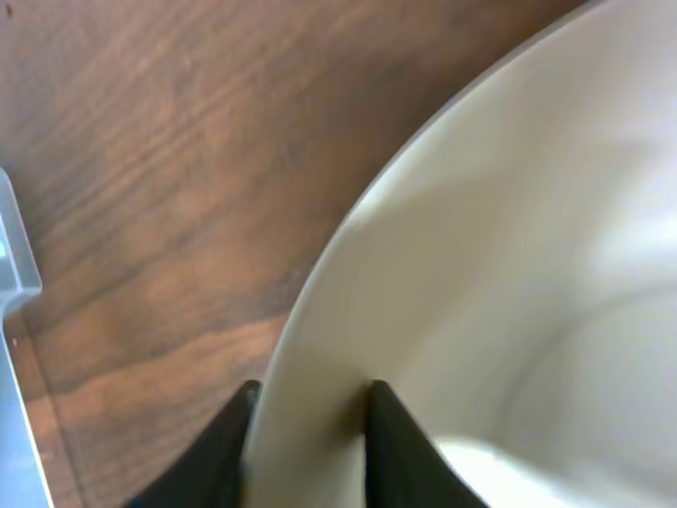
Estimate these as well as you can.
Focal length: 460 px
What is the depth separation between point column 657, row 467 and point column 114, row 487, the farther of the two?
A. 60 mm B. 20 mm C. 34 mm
A
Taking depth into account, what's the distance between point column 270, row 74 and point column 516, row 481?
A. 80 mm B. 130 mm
B
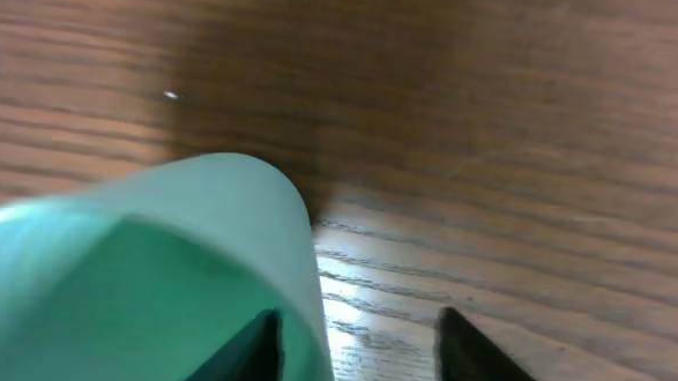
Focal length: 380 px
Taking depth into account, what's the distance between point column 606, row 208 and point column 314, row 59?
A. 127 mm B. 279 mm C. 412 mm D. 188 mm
A
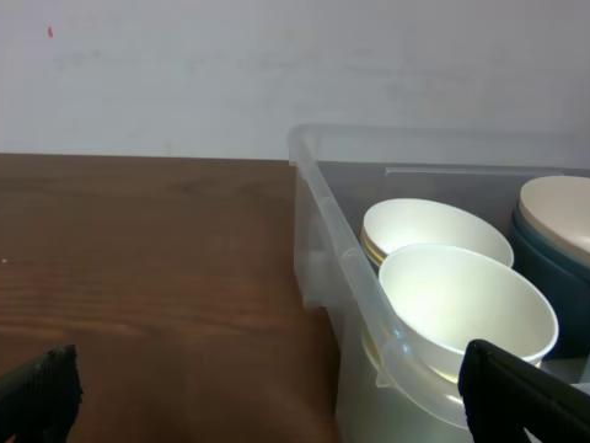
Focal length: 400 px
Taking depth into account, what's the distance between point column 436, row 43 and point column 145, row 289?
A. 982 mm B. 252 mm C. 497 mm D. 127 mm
C
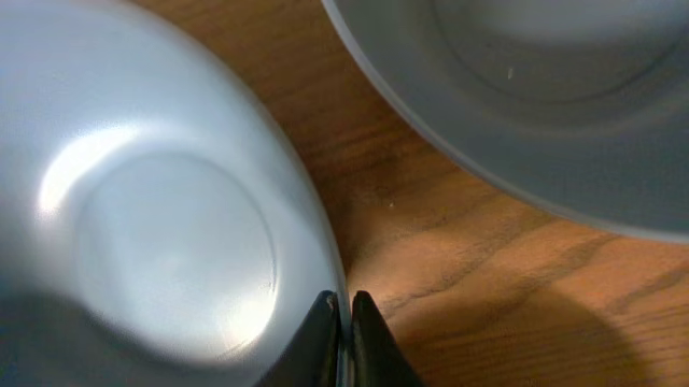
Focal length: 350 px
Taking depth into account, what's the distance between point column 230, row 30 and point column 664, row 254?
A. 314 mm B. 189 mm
B
